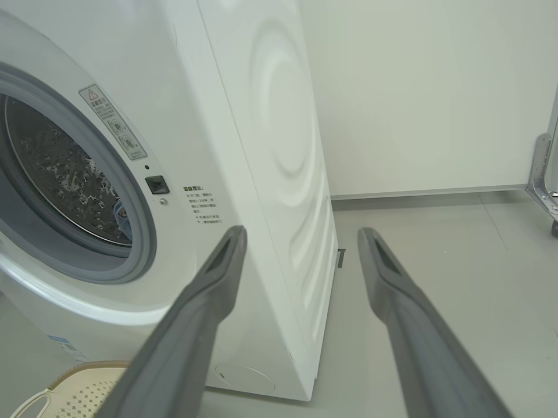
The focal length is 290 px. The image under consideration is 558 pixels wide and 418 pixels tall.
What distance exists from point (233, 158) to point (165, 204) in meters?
0.10

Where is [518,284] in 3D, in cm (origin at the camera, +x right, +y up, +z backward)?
(53.2, -16.9, -60.6)

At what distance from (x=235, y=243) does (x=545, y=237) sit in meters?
0.92

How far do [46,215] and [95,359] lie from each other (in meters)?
0.33

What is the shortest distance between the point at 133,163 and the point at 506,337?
0.69 m

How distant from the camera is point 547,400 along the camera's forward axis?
42.0cm

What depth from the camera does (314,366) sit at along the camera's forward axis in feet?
1.72

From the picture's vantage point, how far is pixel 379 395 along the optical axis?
0.49 m

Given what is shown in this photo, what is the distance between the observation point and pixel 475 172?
788mm

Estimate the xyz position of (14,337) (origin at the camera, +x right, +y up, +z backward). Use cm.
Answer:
(-77.5, -37.7, -82.6)

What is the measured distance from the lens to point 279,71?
0.41 m

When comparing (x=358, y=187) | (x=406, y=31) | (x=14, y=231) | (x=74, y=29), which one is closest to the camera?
(x=74, y=29)

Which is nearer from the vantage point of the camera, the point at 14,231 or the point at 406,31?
the point at 14,231

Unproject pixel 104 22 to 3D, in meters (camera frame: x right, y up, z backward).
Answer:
(-0.131, 0.140, -0.212)

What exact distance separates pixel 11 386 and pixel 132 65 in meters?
0.89

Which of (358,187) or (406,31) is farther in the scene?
(358,187)

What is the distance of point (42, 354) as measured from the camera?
742 mm

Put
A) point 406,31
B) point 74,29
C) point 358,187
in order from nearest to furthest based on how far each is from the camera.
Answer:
point 74,29, point 406,31, point 358,187

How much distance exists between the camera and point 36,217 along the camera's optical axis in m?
0.48

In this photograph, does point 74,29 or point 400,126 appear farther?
point 400,126

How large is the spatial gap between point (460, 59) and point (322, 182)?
0.44m

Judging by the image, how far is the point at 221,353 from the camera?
457mm

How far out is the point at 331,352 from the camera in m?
0.58
